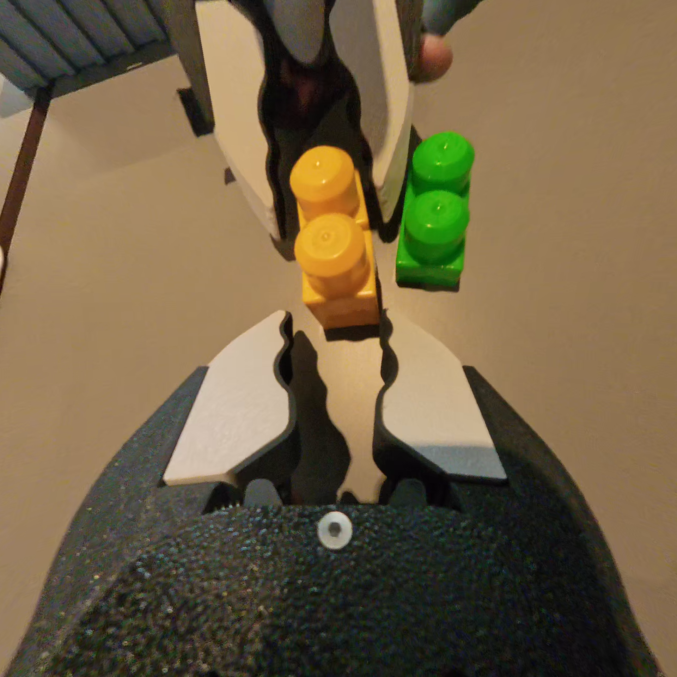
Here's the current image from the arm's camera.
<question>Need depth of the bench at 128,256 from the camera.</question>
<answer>0.197 m</answer>
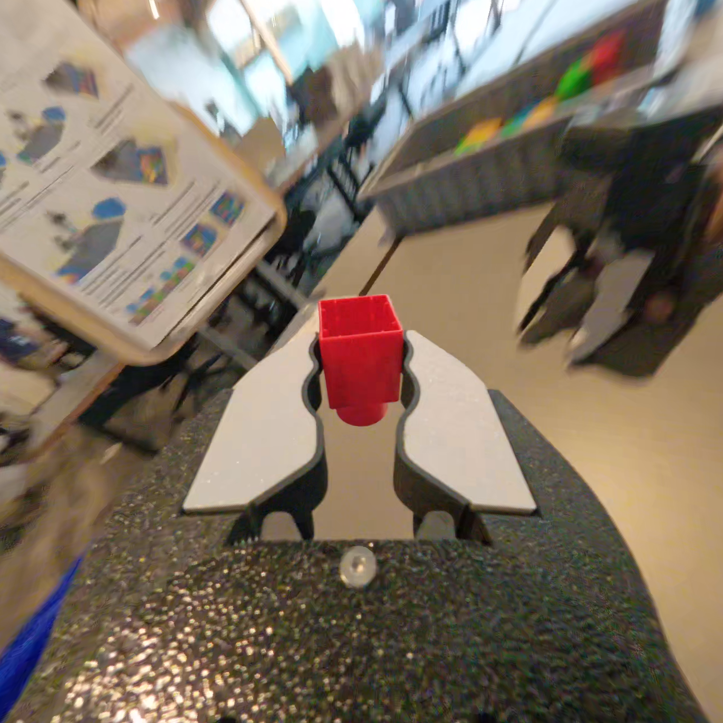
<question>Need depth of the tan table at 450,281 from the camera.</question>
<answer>0.436 m</answer>
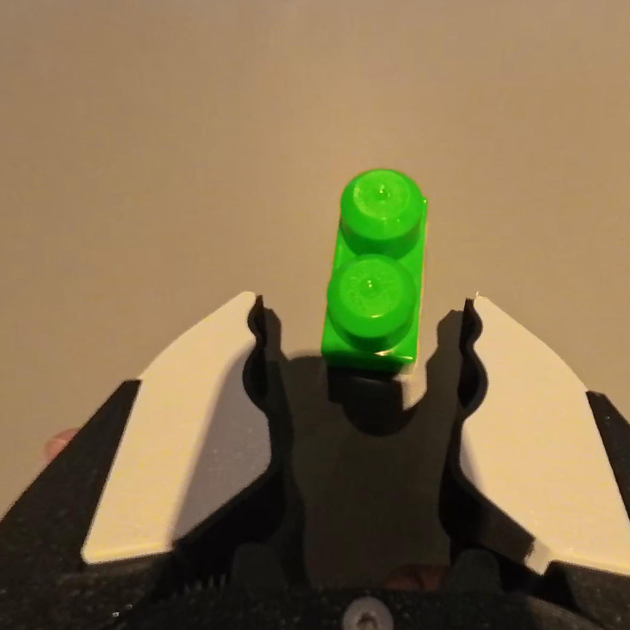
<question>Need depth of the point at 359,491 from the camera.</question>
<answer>0.142 m</answer>
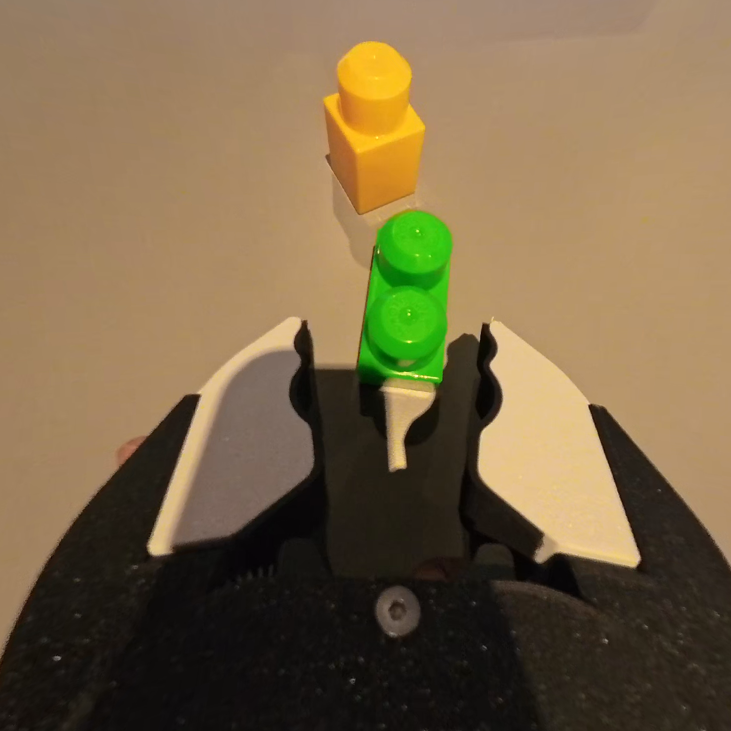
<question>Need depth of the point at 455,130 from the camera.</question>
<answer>0.193 m</answer>
